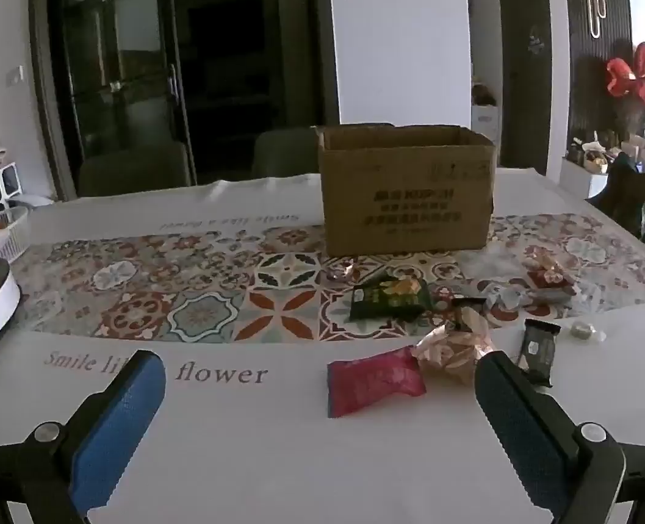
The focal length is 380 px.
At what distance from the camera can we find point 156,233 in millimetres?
638

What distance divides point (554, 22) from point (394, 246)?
278.4 centimetres

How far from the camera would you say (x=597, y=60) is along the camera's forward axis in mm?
1867

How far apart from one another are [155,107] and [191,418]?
5.684 feet

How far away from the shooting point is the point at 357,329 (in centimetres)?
37.9

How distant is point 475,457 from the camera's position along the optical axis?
0.763 ft

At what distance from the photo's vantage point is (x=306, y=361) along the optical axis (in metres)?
0.342

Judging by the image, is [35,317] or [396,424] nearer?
[396,424]

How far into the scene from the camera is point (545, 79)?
2.364 meters

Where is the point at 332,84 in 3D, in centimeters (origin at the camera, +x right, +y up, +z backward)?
(4.4, 73.8, -144.1)

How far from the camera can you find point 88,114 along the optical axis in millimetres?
1594

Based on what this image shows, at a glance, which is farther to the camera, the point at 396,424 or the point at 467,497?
the point at 396,424

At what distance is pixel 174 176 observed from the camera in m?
0.903

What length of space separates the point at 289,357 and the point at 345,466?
131 millimetres

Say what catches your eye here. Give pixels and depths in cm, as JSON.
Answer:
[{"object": "open cardboard box", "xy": [407, 190], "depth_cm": 45.8}, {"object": "red packet", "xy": [373, 380], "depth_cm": 28.9}, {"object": "black bar", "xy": [541, 348], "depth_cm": 30.6}, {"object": "green bag", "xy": [389, 299], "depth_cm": 38.8}, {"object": "pink-gold packet", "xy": [453, 348], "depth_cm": 29.9}, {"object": "red-gold box", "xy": [550, 281], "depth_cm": 39.1}]

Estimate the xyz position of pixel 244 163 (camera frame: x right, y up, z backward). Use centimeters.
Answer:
(-38.9, 48.7, -179.7)

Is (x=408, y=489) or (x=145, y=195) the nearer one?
(x=408, y=489)

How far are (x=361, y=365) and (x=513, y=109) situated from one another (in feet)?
11.708
